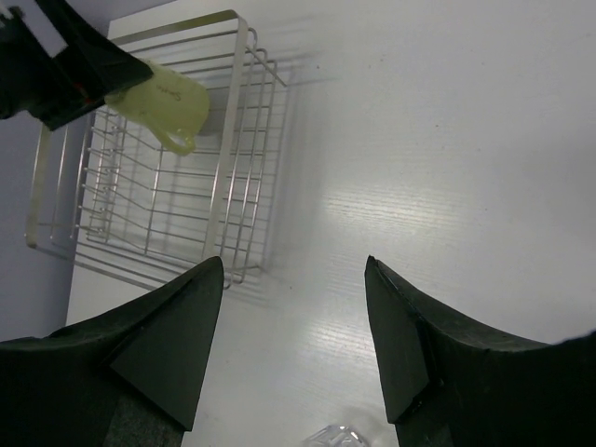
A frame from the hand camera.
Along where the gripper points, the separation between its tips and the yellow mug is 31.3 cm.
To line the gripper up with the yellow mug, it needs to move 16.4 cm to the left.
